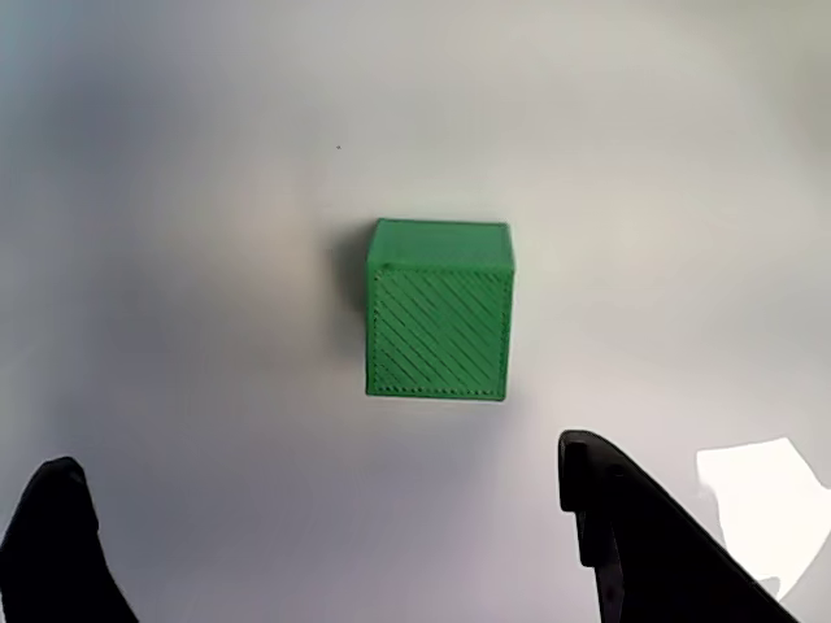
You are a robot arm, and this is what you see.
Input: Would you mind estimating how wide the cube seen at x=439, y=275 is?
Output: 0.020 m
